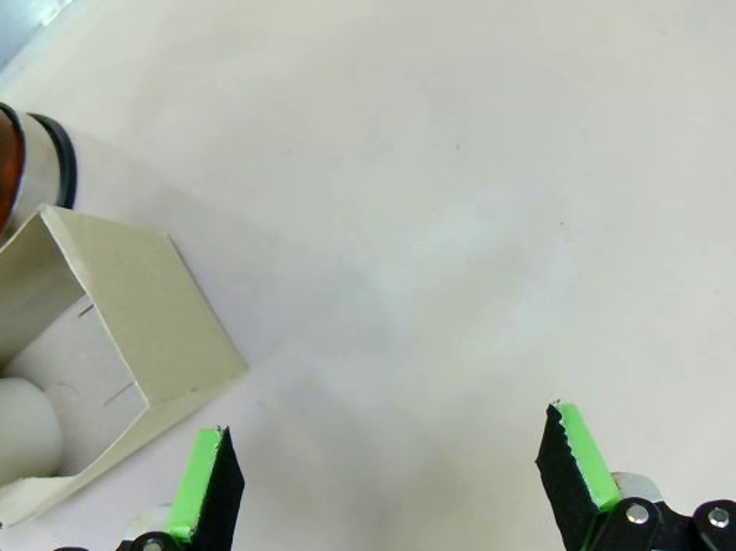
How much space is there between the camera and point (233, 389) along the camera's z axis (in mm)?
243

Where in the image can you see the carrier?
(110, 338)

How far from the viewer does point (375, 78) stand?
9.84 inches

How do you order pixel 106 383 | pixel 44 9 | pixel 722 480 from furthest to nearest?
pixel 44 9 > pixel 106 383 > pixel 722 480

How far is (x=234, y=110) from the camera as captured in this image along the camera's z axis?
25.8 centimetres

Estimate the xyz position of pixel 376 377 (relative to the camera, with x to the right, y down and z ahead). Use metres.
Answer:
(0.004, 0.046, 0.236)

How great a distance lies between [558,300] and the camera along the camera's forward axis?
229 millimetres

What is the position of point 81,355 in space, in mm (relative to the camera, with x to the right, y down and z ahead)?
(-155, 42, 256)

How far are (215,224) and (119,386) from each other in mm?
99

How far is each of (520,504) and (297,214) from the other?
0.562 feet

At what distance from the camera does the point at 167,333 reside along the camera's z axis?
0.193 metres

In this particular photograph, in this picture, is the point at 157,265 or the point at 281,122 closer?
the point at 157,265

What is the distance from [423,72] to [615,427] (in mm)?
192

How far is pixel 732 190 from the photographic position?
0.222m

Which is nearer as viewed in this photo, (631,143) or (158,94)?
(631,143)

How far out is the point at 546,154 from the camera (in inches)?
9.28

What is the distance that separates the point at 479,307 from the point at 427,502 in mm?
92

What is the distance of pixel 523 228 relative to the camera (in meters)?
0.234
